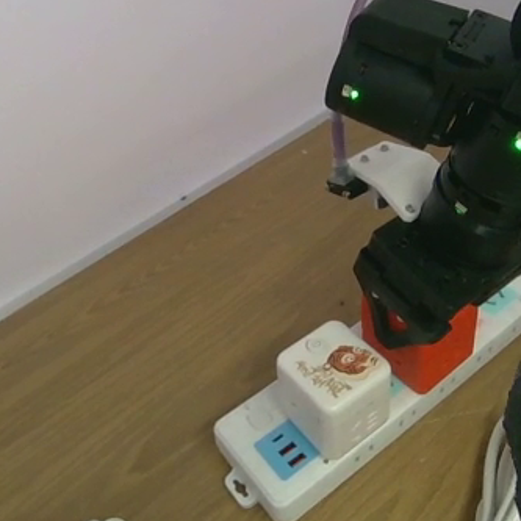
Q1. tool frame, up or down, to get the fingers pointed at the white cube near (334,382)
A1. down

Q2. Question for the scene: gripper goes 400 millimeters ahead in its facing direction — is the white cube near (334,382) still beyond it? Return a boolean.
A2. false

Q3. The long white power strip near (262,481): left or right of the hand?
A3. right

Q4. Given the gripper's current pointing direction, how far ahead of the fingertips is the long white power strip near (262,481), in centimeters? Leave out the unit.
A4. 20.1

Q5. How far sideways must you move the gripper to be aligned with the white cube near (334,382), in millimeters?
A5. right by 77

